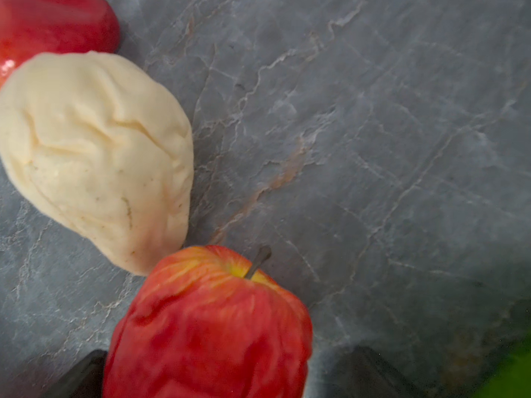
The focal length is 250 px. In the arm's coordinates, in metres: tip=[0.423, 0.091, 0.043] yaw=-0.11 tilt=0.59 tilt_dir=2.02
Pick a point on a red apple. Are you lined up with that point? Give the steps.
Red apple: pixel (206, 325)
Going straight down, the gripper lands at: (227, 360)
Offset right in the picture ≈ 0.005 m (as if seen from straight overhead; perspective puts the point's pixel left of the landing spot)
Offset up in the picture ≈ 0.023 m
Picture right, in the arm's axes = (cos(yaw), sin(yaw)) = (cos(-0.11), sin(-0.11)) = (0.994, -0.110)
Picture up, in the arm's axes = (-sin(yaw), cos(yaw)) = (0.110, 0.994)
Move = offset right × picture right + offset up × picture up = 0.005 × (0.994, -0.110) + 0.023 × (0.110, 0.994) = (0.008, 0.022) m
Target = tip + move = (0.423, 0.091) + (0.008, 0.022) = (0.431, 0.113) m
Distance to move = √(0.008² + 0.022²) = 0.023 m
Lined up (within 0.02 m)? 0.023 ≥ 0.02, so no
